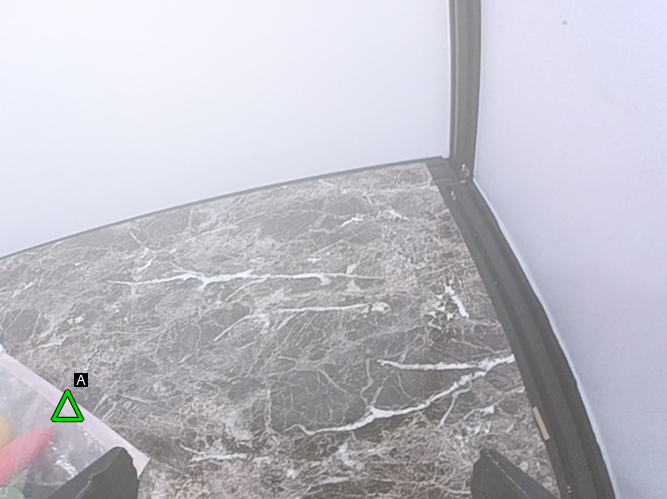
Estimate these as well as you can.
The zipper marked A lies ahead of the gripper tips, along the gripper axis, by 18.8 centimeters.
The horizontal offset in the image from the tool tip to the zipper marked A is 24.2 centimeters to the left.
